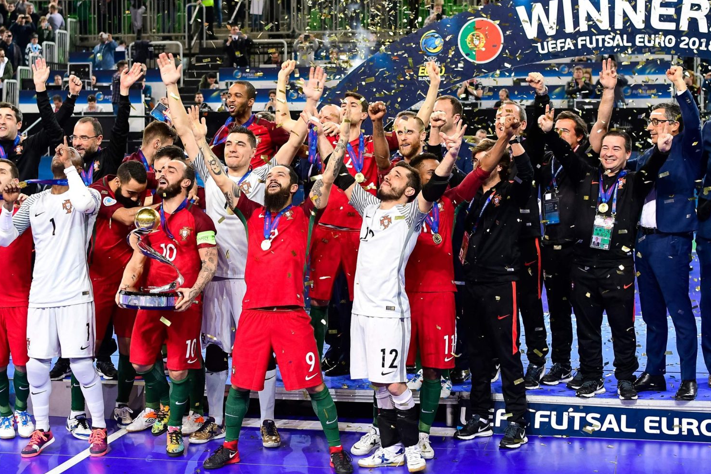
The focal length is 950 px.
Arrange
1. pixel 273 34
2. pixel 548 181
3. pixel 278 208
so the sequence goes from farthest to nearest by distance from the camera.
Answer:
pixel 273 34 → pixel 548 181 → pixel 278 208

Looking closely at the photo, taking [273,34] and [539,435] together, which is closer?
[539,435]

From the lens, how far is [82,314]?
671cm

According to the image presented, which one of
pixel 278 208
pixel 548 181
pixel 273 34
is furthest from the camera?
pixel 273 34

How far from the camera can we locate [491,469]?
21.0 feet

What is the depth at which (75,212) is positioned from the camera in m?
6.75

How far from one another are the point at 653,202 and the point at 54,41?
59.4 ft

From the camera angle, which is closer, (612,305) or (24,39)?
(612,305)

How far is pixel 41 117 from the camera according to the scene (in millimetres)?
7416

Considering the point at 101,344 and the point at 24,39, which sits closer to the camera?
the point at 101,344

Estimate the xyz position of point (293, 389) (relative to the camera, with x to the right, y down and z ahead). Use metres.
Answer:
(-0.41, 1.00, 6.21)

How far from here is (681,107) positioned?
6.95 m

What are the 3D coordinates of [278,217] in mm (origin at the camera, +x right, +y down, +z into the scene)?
(-522, -131, 6393)

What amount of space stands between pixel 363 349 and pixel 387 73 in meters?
2.84

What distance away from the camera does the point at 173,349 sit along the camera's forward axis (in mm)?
6692

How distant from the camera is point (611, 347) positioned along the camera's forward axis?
28.7 ft

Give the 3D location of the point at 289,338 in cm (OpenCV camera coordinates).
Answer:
(-44, 66, 622)

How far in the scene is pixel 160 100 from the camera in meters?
7.60

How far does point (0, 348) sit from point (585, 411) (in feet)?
14.0

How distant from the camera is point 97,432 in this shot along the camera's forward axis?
6.76 meters

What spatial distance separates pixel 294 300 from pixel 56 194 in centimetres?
196

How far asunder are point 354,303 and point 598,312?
1.94 meters

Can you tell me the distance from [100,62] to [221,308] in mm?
15469
